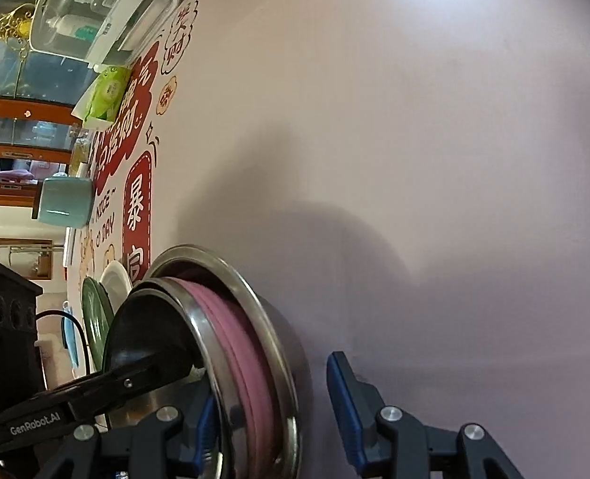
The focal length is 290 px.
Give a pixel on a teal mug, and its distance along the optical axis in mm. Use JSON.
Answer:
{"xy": [62, 202], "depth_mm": 439}

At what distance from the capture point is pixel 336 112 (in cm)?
14.7

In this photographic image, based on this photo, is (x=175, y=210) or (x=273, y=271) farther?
(x=175, y=210)

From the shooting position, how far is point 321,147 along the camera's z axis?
5.91 inches

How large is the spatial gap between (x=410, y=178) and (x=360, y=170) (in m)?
0.025

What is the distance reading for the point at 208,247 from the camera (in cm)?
20.3

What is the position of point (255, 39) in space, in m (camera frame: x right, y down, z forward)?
(-0.030, -0.175, 0.204)

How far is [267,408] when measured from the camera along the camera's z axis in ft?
0.292

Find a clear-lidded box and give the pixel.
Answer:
[103,11]

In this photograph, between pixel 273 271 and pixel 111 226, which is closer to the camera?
pixel 273 271

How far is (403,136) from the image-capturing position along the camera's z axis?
12.2cm

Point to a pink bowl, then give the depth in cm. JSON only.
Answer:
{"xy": [244, 355], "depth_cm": 9.4}

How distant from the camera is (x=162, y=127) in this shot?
29.3cm

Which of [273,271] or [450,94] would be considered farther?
[273,271]

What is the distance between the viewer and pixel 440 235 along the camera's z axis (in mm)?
108

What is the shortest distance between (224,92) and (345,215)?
16.2 centimetres

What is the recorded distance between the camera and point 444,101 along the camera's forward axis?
0.360ft

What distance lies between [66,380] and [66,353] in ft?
0.623

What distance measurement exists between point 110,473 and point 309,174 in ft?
0.517

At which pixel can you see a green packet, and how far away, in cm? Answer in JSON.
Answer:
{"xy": [107, 94], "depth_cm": 43.5}

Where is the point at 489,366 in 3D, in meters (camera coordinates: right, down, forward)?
(0.078, 0.046, 0.086)
